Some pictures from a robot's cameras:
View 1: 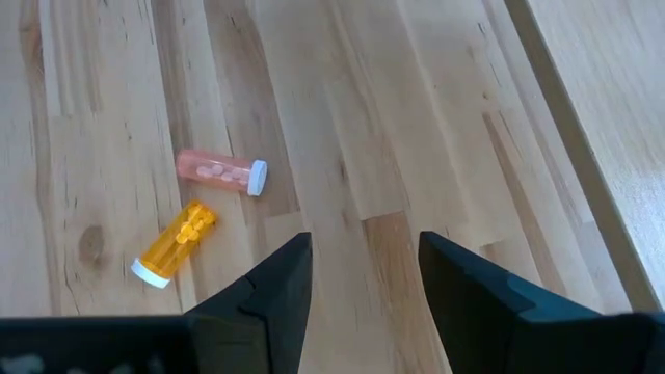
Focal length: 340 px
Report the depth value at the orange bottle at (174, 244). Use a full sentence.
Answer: Looking through the camera, the orange bottle at (174, 244) is about 23.6 centimetres away.
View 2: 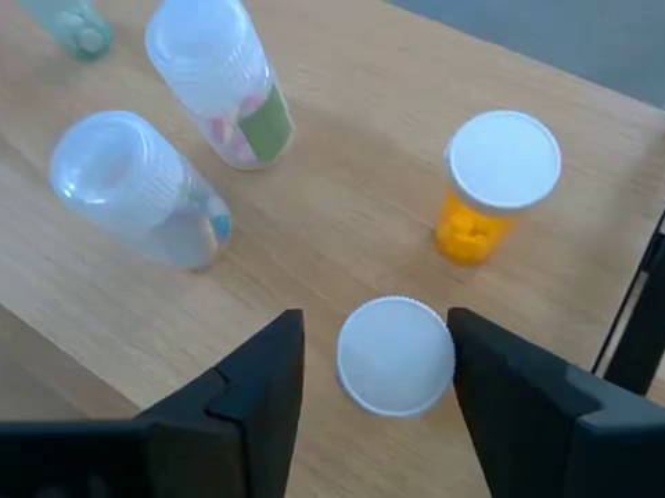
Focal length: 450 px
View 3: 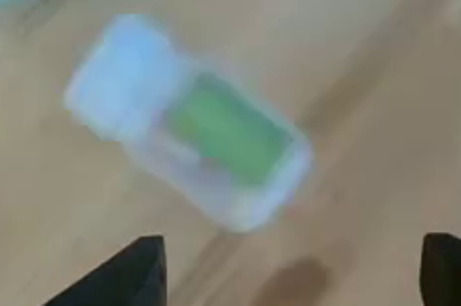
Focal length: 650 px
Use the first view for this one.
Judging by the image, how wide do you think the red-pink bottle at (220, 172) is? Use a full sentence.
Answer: The true width of the red-pink bottle at (220, 172) is 2.3 centimetres.
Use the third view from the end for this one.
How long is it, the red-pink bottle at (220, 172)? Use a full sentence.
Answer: End to end, the red-pink bottle at (220, 172) spans about 7.0 centimetres.
